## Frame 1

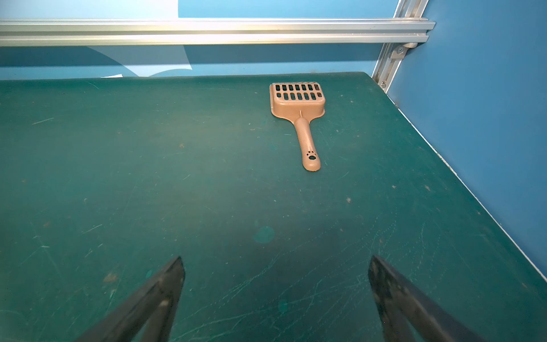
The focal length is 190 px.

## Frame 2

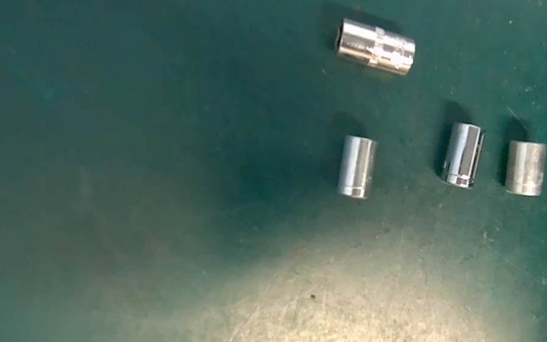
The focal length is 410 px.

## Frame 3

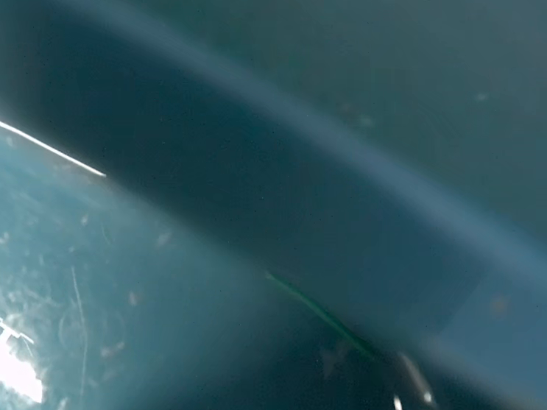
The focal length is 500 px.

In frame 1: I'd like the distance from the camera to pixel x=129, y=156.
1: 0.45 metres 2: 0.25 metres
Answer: 2
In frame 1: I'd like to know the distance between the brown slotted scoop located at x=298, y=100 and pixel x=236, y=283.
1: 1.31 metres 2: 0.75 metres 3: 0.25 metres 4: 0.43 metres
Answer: 3
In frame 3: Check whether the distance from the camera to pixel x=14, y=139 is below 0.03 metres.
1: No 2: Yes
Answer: 1
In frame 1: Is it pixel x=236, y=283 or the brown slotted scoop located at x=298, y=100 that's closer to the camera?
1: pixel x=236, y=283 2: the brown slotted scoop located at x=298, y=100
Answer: 1
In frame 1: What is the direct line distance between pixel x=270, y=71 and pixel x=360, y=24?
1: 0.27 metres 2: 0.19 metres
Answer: 2
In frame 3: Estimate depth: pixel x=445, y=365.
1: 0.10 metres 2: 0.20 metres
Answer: 1
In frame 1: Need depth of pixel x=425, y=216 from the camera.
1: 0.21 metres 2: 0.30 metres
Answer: 1
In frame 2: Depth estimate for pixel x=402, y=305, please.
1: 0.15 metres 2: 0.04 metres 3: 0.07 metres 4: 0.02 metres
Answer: 1
